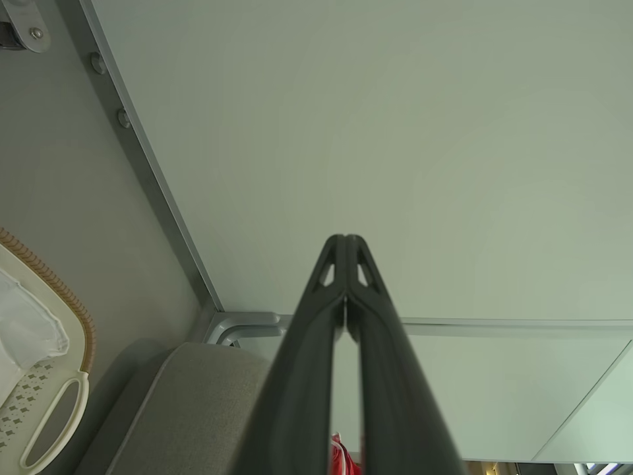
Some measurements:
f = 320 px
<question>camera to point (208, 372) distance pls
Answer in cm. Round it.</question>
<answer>around 63 cm</answer>
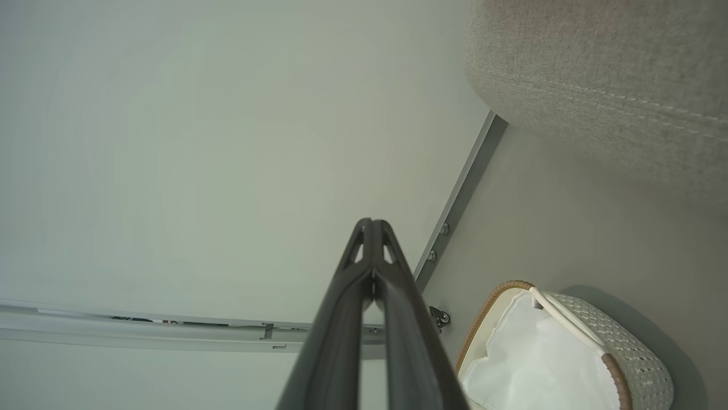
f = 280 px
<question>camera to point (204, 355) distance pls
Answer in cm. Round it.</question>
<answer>around 69 cm</answer>
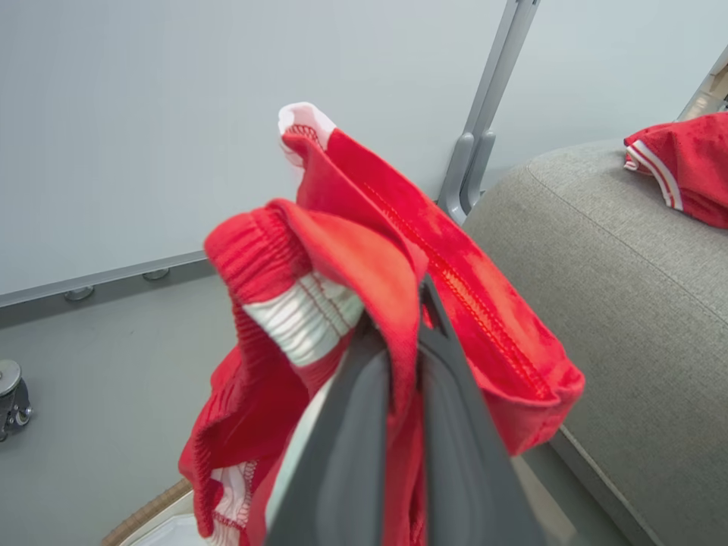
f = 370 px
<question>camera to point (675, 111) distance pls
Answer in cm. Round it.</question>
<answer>around 108 cm</answer>
